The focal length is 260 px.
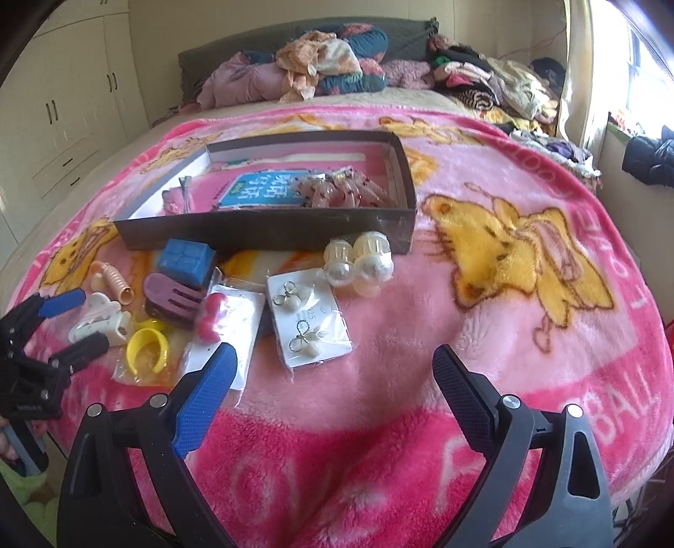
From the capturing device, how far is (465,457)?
0.303 feet

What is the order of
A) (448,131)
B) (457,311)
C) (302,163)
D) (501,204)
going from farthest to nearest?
1. (448,131)
2. (302,163)
3. (501,204)
4. (457,311)

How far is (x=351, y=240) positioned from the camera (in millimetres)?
188

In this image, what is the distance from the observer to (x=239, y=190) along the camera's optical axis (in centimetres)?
27.9

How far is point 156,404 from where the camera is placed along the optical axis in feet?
0.21

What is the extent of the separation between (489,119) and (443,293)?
1.56 m

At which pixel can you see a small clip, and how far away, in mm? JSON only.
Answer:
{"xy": [185, 182], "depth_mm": 239}

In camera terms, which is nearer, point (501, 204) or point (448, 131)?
point (501, 204)

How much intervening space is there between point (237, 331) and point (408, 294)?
0.11 meters

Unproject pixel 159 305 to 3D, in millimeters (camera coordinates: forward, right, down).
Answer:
(143, -116, 19)

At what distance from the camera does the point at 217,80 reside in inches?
45.03

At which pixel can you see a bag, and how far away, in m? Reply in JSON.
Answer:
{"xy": [213, 316], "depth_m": 0.143}

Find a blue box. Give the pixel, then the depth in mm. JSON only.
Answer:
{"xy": [185, 259], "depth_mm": 175}

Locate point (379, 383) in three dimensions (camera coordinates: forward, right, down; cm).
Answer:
(13.2, 2.5, 5.9)

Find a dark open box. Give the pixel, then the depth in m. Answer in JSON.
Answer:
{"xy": [261, 230], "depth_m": 0.190}

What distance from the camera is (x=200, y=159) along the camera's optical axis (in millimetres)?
345

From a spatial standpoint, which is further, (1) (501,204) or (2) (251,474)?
(1) (501,204)

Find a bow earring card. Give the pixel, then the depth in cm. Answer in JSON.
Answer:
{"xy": [308, 325], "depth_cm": 14.9}

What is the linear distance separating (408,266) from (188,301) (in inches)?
6.26

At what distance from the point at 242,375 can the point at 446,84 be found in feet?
5.85

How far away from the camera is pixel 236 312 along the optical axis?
152 mm

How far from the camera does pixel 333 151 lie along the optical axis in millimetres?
344

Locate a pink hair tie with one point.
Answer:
(346, 192)
